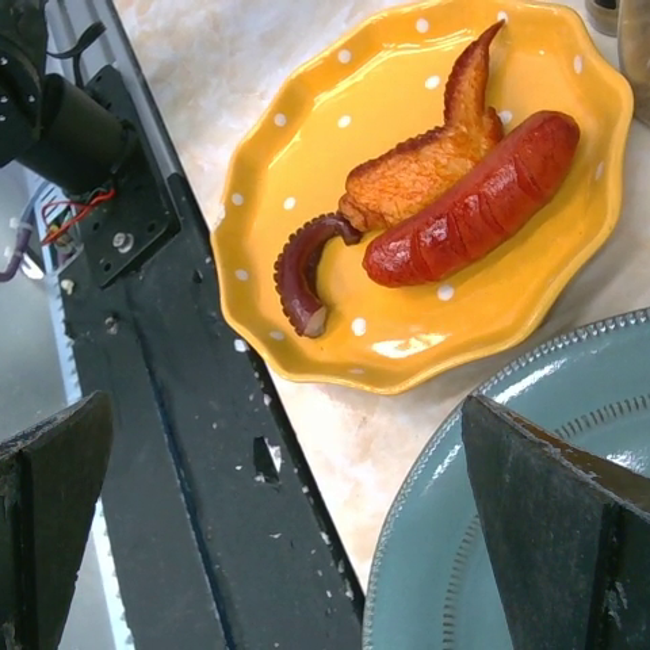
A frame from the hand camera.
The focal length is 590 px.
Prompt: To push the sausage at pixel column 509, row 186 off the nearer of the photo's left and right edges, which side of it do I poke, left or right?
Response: left

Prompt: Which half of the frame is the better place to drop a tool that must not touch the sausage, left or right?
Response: left

